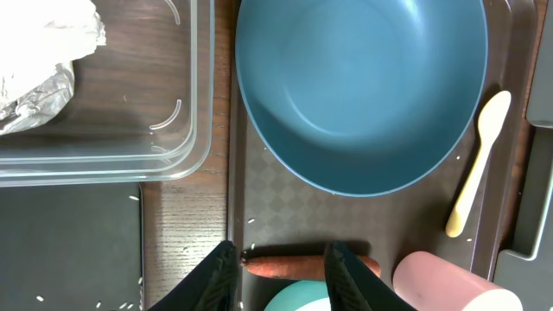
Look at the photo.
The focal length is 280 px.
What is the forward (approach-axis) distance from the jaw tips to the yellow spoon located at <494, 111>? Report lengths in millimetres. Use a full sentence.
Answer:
The forward offset of the yellow spoon located at <494, 111> from the gripper's fingertips along the approach axis is 207mm.
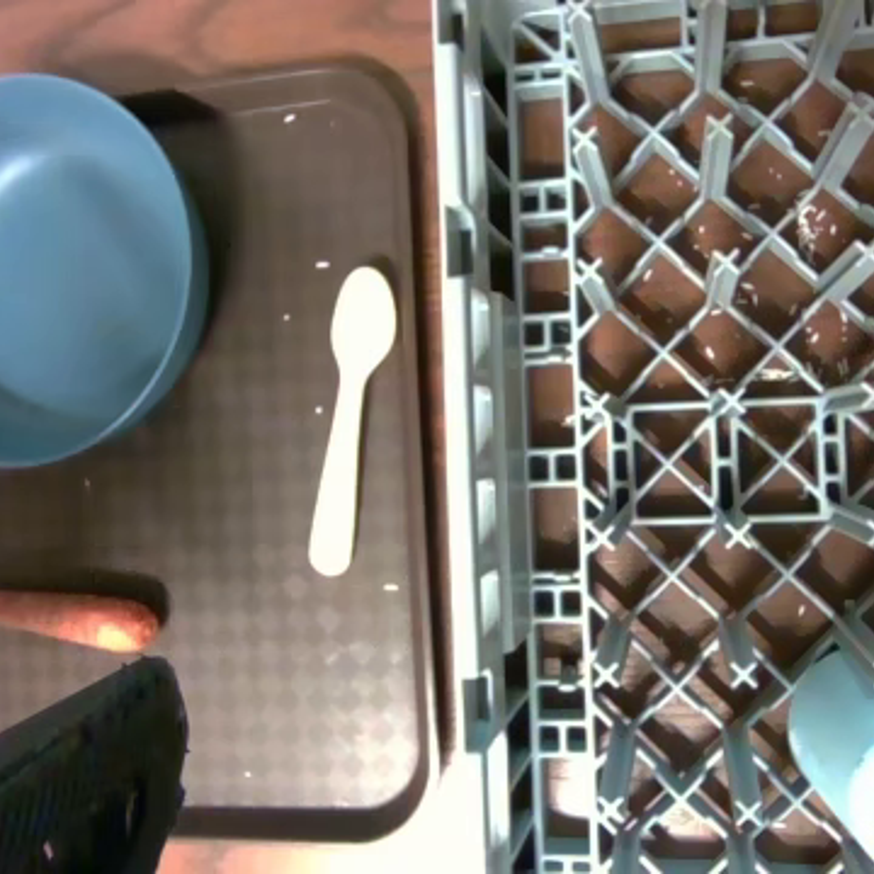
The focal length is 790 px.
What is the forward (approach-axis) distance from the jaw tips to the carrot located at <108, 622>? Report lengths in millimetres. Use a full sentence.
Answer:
The forward offset of the carrot located at <108, 622> from the gripper's fingertips along the approach axis is 263mm.
